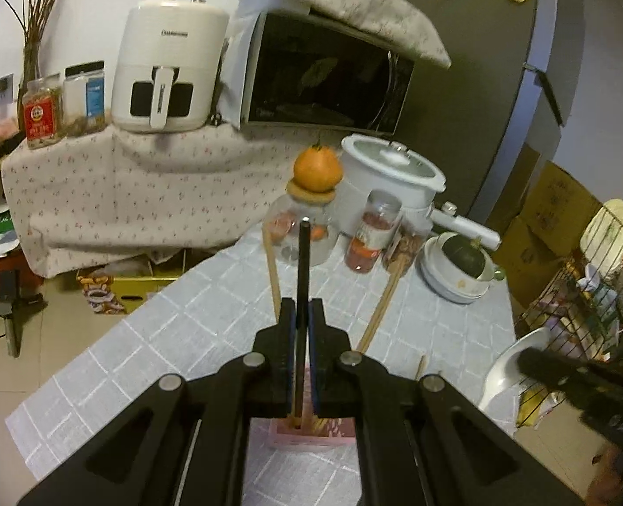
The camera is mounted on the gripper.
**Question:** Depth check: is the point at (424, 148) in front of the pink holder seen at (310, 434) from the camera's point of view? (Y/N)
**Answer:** N.

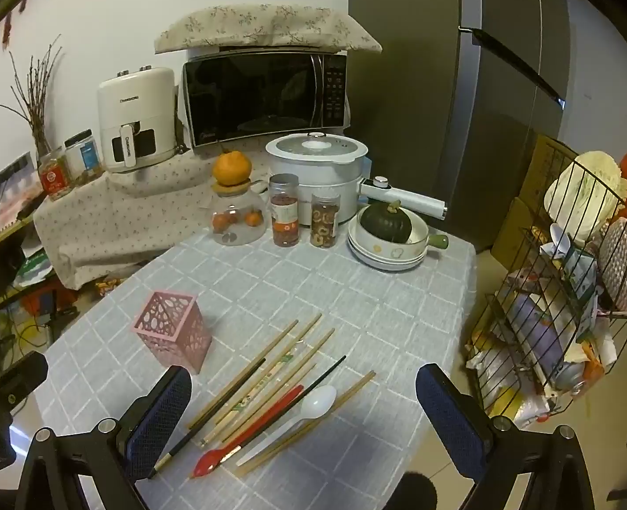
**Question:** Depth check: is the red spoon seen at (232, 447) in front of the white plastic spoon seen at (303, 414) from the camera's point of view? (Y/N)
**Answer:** Y.

